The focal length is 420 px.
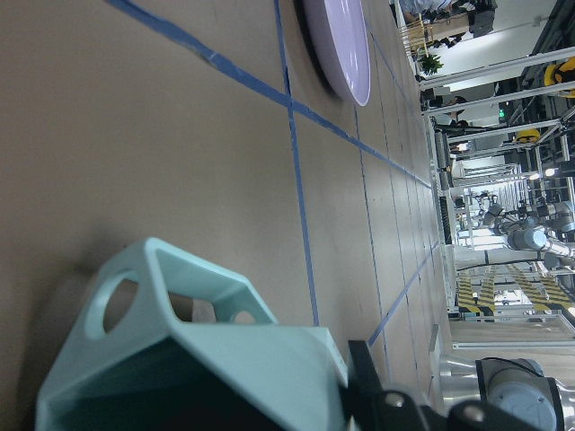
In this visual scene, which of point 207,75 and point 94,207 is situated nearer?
point 94,207

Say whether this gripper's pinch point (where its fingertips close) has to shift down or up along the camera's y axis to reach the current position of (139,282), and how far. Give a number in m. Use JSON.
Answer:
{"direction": "up", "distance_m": 0.039}

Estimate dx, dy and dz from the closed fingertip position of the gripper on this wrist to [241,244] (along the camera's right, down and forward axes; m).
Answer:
(-0.039, -0.042, 0.070)

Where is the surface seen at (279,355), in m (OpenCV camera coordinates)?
(-0.003, 0.042, 0.127)

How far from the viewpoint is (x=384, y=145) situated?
0.743m

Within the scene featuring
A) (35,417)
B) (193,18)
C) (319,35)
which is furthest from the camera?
(319,35)

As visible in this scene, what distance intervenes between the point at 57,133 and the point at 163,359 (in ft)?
0.265

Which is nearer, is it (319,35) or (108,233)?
(108,233)

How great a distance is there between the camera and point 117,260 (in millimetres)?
137

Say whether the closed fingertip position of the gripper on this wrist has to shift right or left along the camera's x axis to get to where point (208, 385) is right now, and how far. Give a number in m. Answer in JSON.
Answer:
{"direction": "left", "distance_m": 0.033}

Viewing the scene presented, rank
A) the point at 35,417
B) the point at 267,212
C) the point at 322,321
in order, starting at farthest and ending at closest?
the point at 322,321 > the point at 267,212 > the point at 35,417

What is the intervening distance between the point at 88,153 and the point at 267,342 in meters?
0.087

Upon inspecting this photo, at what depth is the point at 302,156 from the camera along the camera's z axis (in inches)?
13.39

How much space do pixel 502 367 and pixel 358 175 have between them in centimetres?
74.3

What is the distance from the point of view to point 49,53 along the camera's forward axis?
0.132 metres

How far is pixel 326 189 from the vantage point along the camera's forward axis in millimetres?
393

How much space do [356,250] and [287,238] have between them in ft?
0.625

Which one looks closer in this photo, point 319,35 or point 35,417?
point 35,417

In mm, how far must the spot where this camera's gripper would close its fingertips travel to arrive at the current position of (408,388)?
574

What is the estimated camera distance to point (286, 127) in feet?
1.038

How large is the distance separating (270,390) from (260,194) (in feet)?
0.546

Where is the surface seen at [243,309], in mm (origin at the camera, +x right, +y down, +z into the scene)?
(-20, 39, 177)

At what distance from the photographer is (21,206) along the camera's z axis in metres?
0.118

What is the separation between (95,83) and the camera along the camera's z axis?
0.488ft

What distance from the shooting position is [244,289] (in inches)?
7.01

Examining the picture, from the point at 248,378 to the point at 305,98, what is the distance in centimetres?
30.4

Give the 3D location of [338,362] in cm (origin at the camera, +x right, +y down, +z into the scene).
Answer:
(1.9, 5.6, 16.0)
